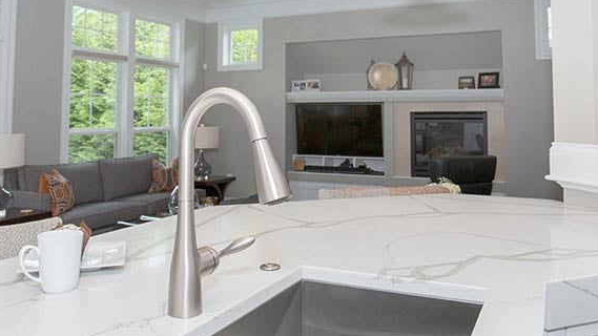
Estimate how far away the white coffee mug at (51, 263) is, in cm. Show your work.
Opposite edges: (64, 225), (64, 293)
Real span ≈ 13.2 cm
Span in pixels = 293 - 225 = 68 px
Focal length ≈ 560 px
Depth = focal length * real span / span in pixels = 560 * 13.2 / 68 = 108.7 cm
